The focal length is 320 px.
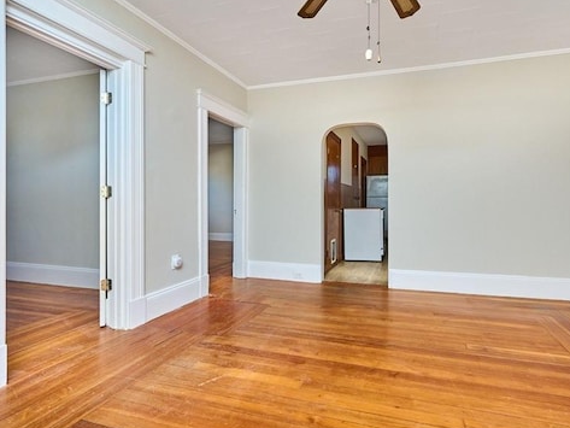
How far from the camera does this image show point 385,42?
283 centimetres

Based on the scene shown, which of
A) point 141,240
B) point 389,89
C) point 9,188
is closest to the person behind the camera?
point 141,240

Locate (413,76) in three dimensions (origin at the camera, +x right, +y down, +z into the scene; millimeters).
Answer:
(1450, -1540, 3392)

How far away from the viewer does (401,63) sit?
3.26m

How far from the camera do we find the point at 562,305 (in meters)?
2.82

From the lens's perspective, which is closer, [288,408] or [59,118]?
[288,408]

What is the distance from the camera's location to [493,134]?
3.13 metres

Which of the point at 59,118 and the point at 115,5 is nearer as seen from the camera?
the point at 115,5

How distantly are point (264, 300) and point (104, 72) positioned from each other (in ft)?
7.83

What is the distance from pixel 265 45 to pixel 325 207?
2.05 meters

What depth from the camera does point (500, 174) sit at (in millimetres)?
3112

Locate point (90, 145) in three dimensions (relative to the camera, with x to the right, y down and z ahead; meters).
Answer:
(-2.08, -0.76, 3.72)

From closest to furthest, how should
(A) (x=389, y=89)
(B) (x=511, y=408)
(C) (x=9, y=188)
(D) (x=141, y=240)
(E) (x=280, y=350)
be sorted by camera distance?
1. (B) (x=511, y=408)
2. (E) (x=280, y=350)
3. (D) (x=141, y=240)
4. (A) (x=389, y=89)
5. (C) (x=9, y=188)

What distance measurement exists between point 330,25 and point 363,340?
2485mm

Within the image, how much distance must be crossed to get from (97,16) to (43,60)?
1.59 meters

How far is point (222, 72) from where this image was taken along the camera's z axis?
3.66 meters

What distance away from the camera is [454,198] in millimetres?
3296

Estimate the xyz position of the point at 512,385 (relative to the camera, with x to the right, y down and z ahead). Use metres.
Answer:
(1.23, 0.92, 1.66)

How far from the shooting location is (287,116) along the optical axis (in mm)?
4036

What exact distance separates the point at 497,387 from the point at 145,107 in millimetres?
3078

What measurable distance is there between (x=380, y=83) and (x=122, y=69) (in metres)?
2.57

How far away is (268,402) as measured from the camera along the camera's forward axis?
1.64 meters
